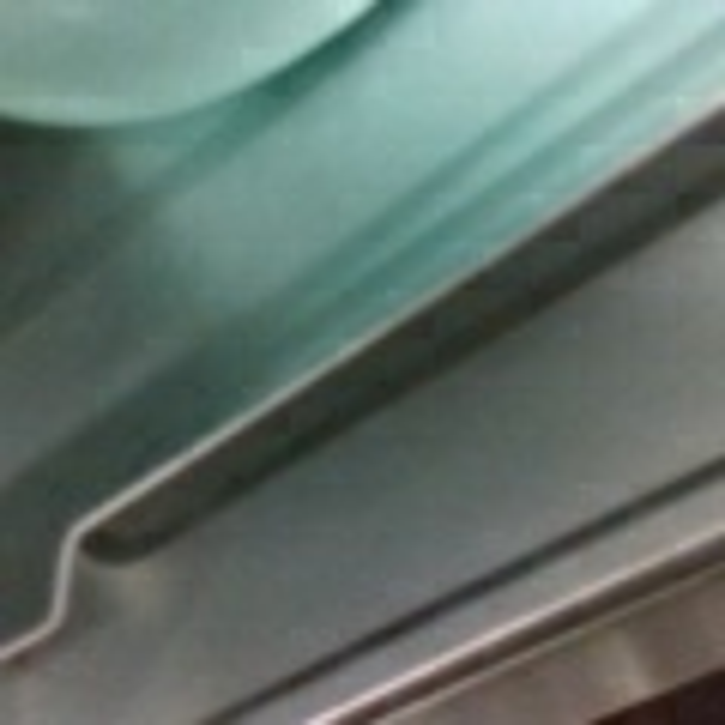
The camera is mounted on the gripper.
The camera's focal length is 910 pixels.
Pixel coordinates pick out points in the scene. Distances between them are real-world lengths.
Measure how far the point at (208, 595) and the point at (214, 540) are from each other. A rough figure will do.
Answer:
1cm
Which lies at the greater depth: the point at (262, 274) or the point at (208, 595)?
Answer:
The point at (208, 595)
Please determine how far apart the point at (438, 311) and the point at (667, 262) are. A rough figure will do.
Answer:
4cm
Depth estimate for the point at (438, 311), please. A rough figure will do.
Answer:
15cm
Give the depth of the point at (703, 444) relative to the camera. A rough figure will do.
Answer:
12cm
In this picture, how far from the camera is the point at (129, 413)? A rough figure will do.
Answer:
10cm
